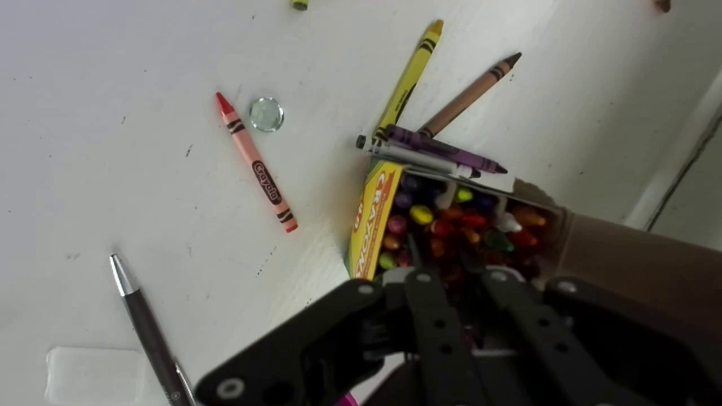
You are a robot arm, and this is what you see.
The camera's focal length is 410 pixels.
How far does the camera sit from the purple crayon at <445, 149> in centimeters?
around 25.7 centimetres
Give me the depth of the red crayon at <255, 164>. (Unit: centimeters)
around 24.5 centimetres
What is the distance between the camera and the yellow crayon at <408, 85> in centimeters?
around 25.1 centimetres
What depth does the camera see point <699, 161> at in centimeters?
around 30.6 centimetres
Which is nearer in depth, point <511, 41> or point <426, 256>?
point <426, 256>
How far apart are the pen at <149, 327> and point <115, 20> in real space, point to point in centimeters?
around 17.7 centimetres
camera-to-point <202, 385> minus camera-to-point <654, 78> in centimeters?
around -20.4 centimetres
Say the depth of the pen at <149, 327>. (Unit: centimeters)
around 25.2 centimetres
